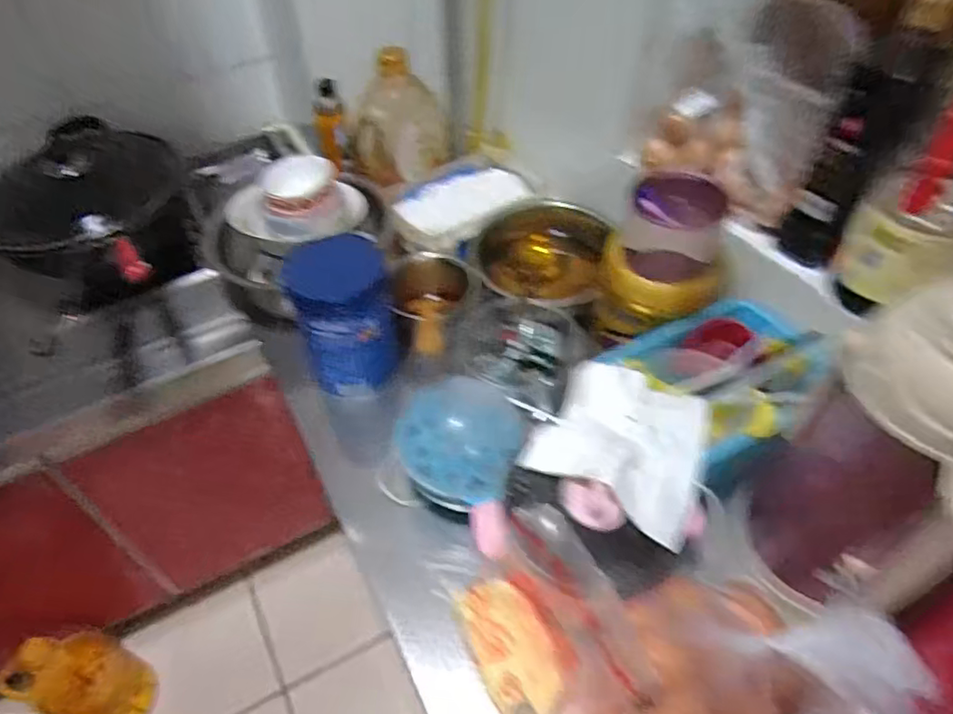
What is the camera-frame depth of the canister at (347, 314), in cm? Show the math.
Edge pixels: (324, 238), (362, 395)
Physical size parallel to the image plane ≈ 21.5 cm
Apparent size = sqrt((362 - 324)^2 + (395 - 238)^2) = 162 px
Focal length ≈ 610 px
Depth = focal length * physical size / apparent size = 610 * 21.5 / 162 = 81.0 cm
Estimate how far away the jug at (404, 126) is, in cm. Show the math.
Edge pixels: (395, 45), (395, 189)
Physical size parallel to the image plane ≈ 23.4 cm
Apparent size = 189 - 45 = 144 px
Depth = focal length * physical size / apparent size = 610 * 23.4 / 144 = 99.1 cm
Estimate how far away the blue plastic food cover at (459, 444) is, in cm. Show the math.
Edge pixels: (461, 375), (462, 513)
Physical size parallel to the image plane ≈ 15.9 cm
Apparent size = sqrt((462 - 461)^2 + (513 - 375)^2) = 138 px
Depth = focal length * physical size / apparent size = 610 * 15.9 / 138 = 70.3 cm
